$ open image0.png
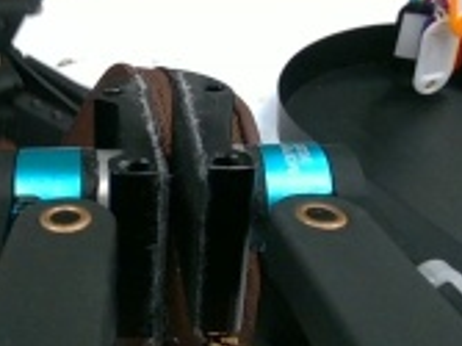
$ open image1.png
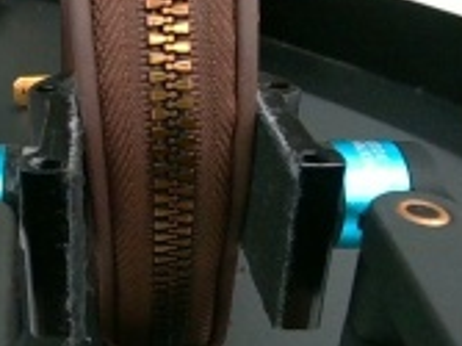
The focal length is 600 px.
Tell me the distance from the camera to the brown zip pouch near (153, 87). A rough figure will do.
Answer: The brown zip pouch near (153, 87) sits 9 cm from the camera.
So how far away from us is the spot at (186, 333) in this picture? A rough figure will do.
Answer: Seen from the camera, the spot at (186, 333) lies at a depth of 11 cm.
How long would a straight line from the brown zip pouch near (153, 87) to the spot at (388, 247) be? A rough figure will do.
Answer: In the real scene, the brown zip pouch near (153, 87) and the spot at (388, 247) are separated by 4 cm, point to point.
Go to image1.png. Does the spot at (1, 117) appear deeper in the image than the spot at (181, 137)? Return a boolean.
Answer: true
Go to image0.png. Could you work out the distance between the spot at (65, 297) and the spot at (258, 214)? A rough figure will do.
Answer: A string stretched from the spot at (65, 297) to the spot at (258, 214) would measure 4 cm.
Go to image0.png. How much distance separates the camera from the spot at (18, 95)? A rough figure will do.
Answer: The depth at the spot at (18, 95) is 23 cm.
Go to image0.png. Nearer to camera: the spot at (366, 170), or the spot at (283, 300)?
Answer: Of the spot at (366, 170) and the spot at (283, 300), the lower depth value goes to the spot at (283, 300).
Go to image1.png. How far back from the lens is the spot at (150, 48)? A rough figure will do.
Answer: The spot at (150, 48) appears at a camera distance of 9 cm.
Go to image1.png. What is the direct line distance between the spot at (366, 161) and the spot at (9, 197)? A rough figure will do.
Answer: As the crow flies, the spot at (366, 161) to the spot at (9, 197) is 5 cm.
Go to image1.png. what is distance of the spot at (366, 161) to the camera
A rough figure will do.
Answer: The distance between the lens and the spot at (366, 161) is 9 cm.
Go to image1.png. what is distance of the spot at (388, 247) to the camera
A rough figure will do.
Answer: The z-distance from the camera to the spot at (388, 247) is 7 cm.
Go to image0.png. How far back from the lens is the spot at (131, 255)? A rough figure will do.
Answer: The image puts the spot at (131, 255) at a depth of 9 cm.
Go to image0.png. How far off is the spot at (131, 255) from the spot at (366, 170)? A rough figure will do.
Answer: The distance of the spot at (366, 170) from the spot at (131, 255) is about 28 cm.
